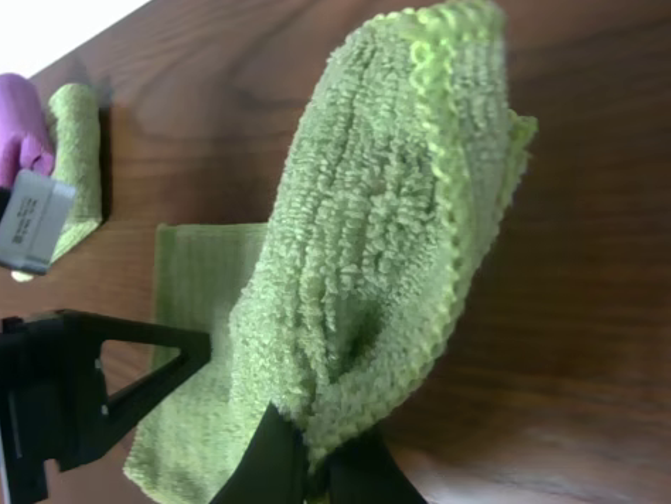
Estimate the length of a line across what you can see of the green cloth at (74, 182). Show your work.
Actual span ≈ 13.2 cm
Opposite edges: (70, 84), (78, 242)
Apparent span = √((78 - 70)² + (242 - 84)²) = 158 px
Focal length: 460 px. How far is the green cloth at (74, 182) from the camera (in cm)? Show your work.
Distance from the camera = focal length · actual span / apparent span = 460 · 13.2 / 158 = 38.4 cm
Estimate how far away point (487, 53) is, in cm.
9.0
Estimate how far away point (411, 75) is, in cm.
9.3
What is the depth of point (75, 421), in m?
0.19
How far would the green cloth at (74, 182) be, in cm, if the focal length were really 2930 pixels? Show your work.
Distance from the camera = focal length · actual span / apparent span = 2930 · 13.2 / 158 = 244.8 cm
